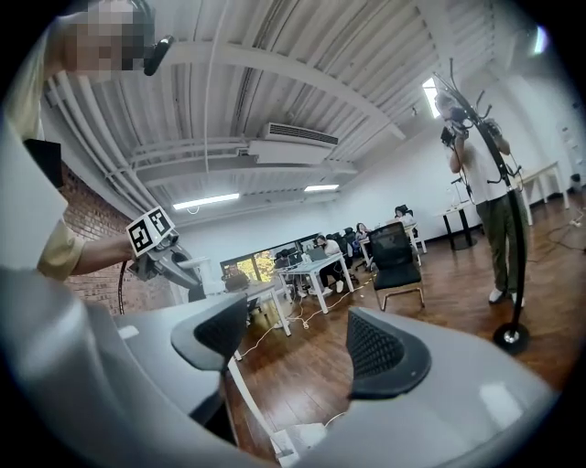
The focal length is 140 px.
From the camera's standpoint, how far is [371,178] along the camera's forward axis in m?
3.64

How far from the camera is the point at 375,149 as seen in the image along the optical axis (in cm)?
319.1

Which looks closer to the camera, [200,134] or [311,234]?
[200,134]

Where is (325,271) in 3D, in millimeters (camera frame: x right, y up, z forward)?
(596, -825, 2552)

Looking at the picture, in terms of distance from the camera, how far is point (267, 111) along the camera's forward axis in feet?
5.08

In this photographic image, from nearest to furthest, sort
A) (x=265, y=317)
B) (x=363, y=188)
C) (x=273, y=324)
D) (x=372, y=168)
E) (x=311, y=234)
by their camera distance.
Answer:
(x=273, y=324), (x=265, y=317), (x=372, y=168), (x=363, y=188), (x=311, y=234)

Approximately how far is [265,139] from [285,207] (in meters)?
2.92

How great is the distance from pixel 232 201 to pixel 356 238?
3.17 m

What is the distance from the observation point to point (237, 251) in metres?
3.57

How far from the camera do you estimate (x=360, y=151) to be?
326.7 centimetres

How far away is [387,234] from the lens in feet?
5.09

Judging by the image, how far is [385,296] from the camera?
1.59m

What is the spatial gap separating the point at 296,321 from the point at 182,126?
124.73 inches

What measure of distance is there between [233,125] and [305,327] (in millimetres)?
2963

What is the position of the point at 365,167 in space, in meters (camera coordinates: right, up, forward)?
(2.091, 1.799, 3.604)

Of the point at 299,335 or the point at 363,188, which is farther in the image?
the point at 363,188

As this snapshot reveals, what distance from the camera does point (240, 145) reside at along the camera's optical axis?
65.37 inches
